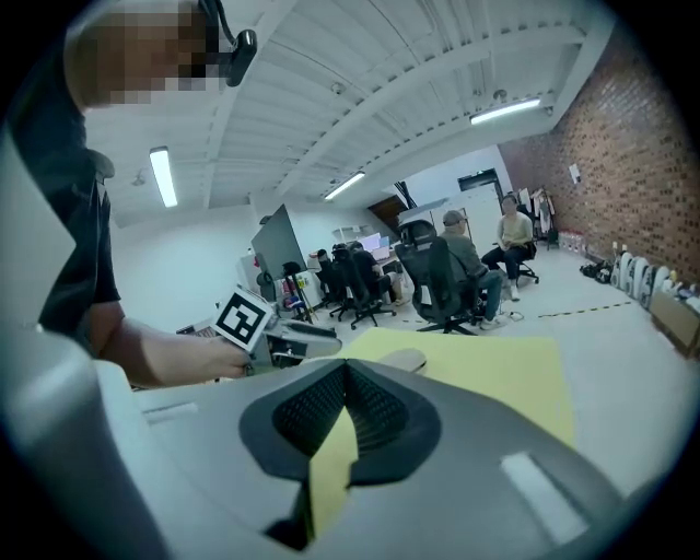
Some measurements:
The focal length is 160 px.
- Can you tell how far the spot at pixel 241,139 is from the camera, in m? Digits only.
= 1.53
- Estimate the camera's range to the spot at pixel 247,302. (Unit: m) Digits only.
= 0.20
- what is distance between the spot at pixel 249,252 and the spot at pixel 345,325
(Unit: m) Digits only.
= 2.01
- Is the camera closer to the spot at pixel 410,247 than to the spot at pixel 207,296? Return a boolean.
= True
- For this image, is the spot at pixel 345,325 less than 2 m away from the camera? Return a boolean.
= False
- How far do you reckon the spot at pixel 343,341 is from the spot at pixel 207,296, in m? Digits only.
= 2.46
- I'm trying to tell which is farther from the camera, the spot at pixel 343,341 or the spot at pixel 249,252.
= spot at pixel 249,252
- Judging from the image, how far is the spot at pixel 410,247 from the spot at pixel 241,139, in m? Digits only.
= 2.45
